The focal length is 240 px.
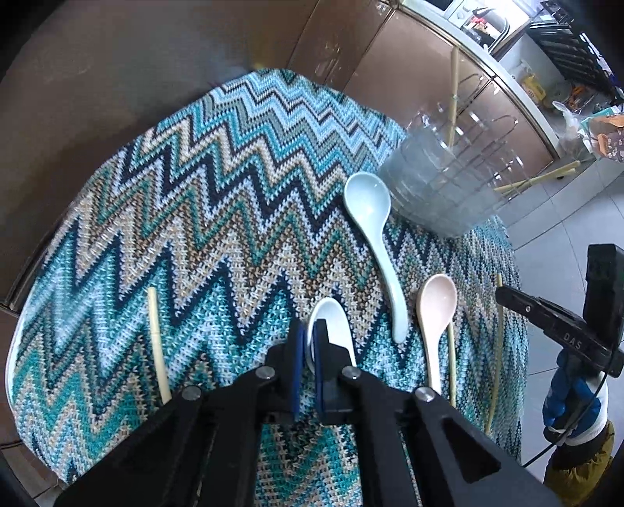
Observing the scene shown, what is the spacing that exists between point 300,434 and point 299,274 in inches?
4.28

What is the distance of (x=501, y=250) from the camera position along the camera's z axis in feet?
1.119

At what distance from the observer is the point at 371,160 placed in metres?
0.273

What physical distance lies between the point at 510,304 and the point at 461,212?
109 millimetres

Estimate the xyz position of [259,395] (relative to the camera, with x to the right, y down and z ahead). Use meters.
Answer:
(-0.016, 0.044, 0.069)

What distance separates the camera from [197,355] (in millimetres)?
120

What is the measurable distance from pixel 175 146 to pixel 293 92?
0.204m

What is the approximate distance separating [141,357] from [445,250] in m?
0.308

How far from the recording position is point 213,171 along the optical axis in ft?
0.580

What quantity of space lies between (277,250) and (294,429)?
121mm

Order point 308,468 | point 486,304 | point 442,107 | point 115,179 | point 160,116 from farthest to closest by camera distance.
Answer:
point 486,304, point 160,116, point 442,107, point 115,179, point 308,468

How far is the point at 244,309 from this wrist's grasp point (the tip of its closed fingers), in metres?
0.042

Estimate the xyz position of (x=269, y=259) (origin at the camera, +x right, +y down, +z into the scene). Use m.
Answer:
(-0.027, -0.003, 0.164)

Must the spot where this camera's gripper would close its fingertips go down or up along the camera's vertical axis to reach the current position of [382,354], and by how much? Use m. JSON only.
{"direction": "down", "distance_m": 0.034}

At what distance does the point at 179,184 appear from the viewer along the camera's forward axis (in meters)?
0.160

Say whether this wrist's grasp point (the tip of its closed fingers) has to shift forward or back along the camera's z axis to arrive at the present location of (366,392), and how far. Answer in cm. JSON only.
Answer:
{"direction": "back", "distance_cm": 6.0}

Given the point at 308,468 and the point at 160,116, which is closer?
the point at 308,468

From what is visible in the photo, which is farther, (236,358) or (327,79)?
(327,79)

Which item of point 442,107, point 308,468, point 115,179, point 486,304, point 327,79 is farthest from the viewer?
point 327,79

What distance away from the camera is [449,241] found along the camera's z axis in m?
0.266

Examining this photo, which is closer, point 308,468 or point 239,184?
point 308,468

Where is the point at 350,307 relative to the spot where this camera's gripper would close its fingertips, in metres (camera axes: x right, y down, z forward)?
(0.031, -0.002, 0.042)

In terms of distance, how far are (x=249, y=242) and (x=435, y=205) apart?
18.1 centimetres

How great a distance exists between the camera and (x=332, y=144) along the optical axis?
256 millimetres

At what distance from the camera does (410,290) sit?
0.668 feet

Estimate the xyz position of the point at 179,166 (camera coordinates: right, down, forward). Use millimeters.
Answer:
(-106, -80, 167)

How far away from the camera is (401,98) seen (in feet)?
2.499
